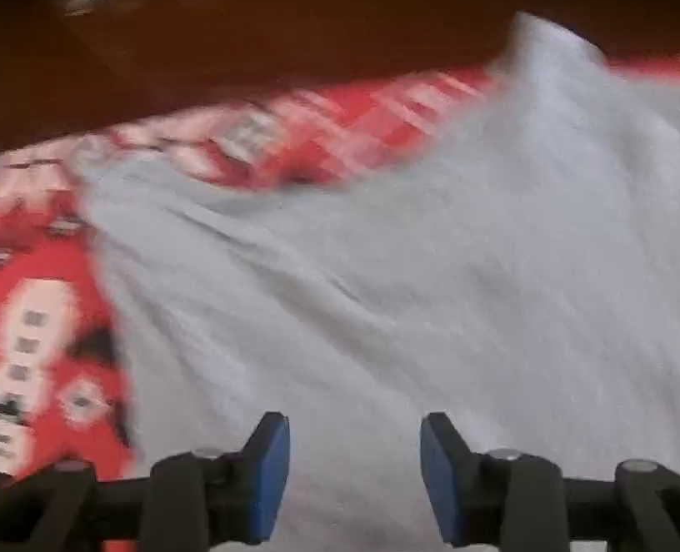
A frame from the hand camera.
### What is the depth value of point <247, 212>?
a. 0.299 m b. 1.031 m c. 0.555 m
a

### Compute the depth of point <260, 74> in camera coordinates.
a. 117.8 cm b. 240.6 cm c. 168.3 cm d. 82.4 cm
a

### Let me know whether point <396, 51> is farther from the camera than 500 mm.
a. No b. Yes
b

